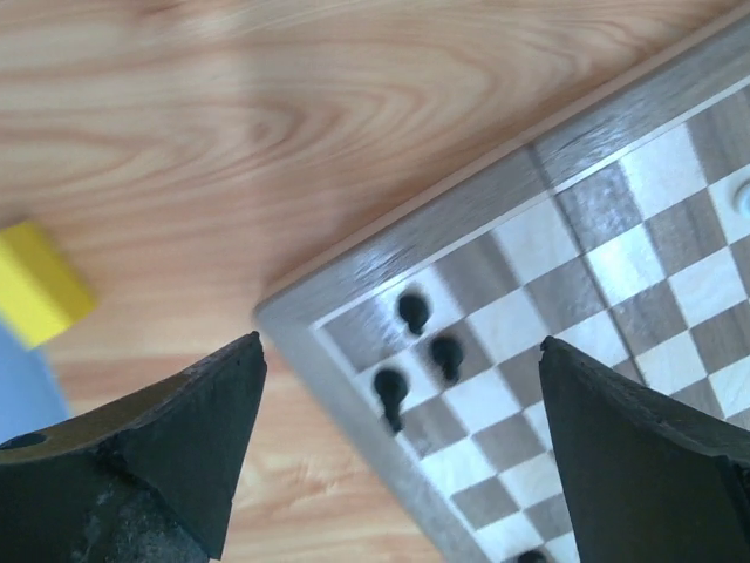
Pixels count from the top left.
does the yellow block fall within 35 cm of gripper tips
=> yes
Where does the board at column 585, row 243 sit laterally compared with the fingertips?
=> 7.9 cm right
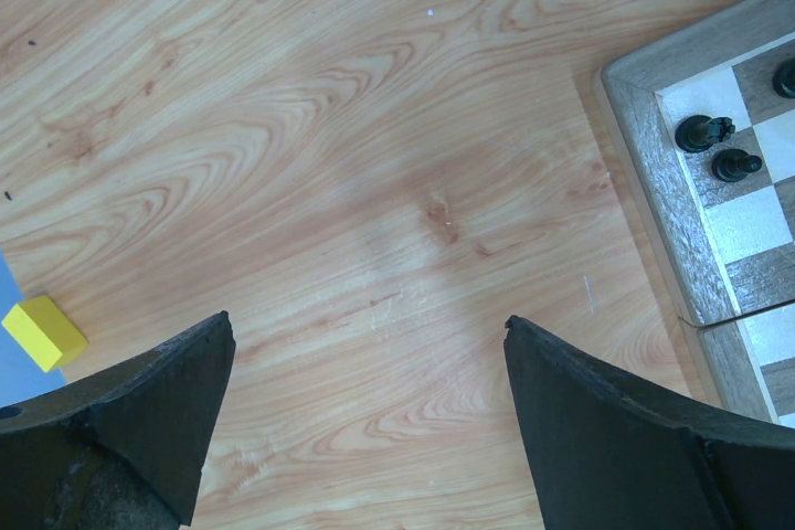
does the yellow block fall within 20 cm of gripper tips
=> no
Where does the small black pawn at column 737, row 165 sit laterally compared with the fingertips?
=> 17.0 cm right
